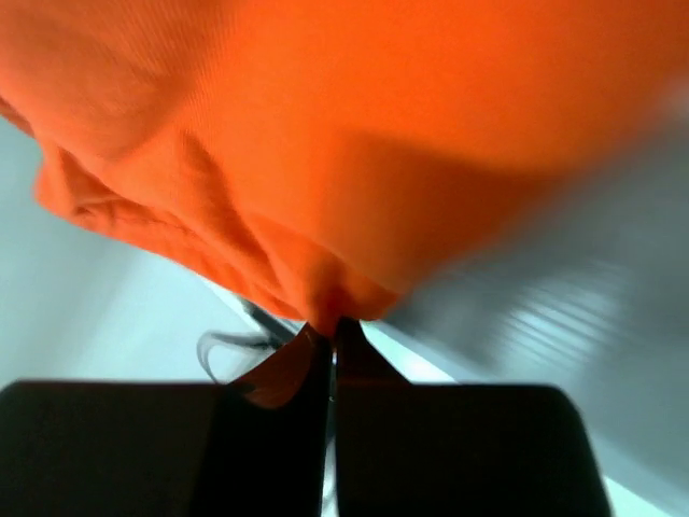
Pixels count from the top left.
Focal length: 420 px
Need depth of the spot at pixel (399,296) from the camera. In metres, please. Leave out the unit. 0.130
The spot at pixel (164,155): less than 0.3 m from camera? yes
Of the spot at pixel (59,335) and the spot at pixel (165,54), is the latter farther from the camera? no
